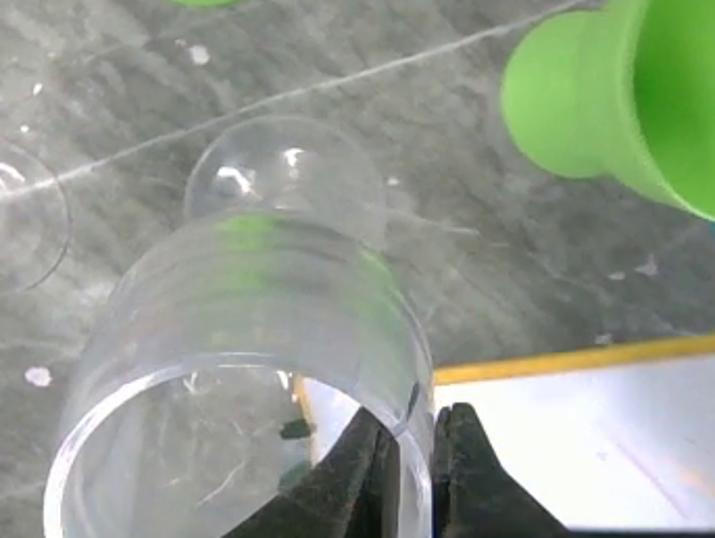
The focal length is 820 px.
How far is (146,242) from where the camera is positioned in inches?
14.83

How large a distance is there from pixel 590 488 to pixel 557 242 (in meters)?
0.127

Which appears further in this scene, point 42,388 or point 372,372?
point 42,388

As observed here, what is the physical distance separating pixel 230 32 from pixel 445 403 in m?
0.182

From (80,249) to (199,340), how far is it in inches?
10.69

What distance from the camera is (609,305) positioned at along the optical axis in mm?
390

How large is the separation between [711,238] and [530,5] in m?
0.142

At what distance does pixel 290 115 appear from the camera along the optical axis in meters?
0.370

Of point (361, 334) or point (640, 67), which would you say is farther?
point (640, 67)

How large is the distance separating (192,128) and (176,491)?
0.787 feet

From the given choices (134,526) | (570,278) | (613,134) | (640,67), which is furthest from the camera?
(570,278)

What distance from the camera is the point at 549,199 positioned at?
1.249ft

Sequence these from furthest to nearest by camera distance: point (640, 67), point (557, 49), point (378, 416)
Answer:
point (557, 49)
point (640, 67)
point (378, 416)

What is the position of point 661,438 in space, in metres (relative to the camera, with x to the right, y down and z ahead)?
(0.109, 0.061, 0.282)

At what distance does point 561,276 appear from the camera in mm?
387

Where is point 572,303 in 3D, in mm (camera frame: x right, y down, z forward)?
(104, 17, 389)

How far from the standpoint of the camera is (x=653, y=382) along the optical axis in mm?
276

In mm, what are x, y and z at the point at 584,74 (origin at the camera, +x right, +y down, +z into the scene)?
(71, -61, 252)

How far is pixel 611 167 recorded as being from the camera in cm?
25.3

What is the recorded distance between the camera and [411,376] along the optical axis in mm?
145

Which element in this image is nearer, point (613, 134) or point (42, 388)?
point (613, 134)

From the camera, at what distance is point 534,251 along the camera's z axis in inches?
15.13

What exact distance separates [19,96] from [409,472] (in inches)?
11.44
